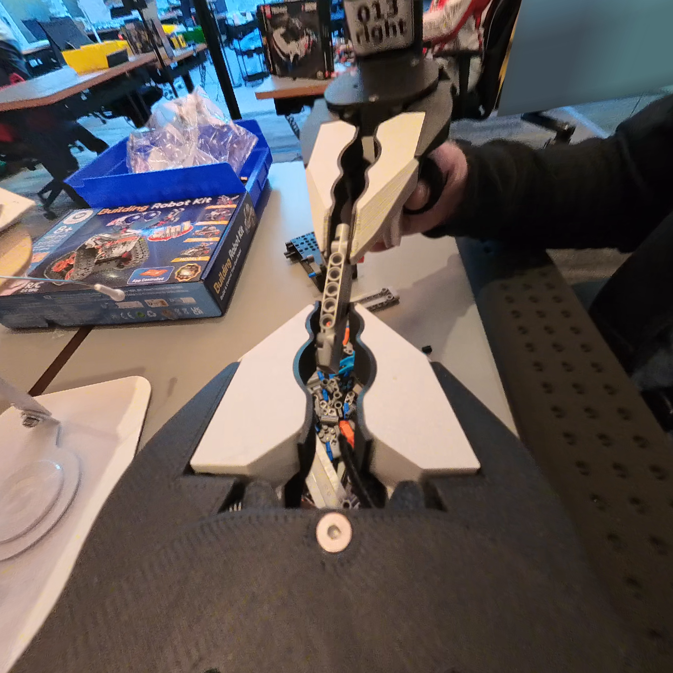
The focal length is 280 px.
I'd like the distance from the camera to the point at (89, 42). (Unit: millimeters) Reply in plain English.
The distance from the camera to the point at (89, 42) comes out to 2585mm.
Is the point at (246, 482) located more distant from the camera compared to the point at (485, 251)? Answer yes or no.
no
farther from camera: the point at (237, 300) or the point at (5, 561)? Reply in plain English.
Of the two, the point at (237, 300) and the point at (5, 561), the farther is the point at (237, 300).
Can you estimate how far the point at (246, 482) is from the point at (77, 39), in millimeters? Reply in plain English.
As the crow flies, the point at (77, 39) to the point at (246, 482) is 4292mm.
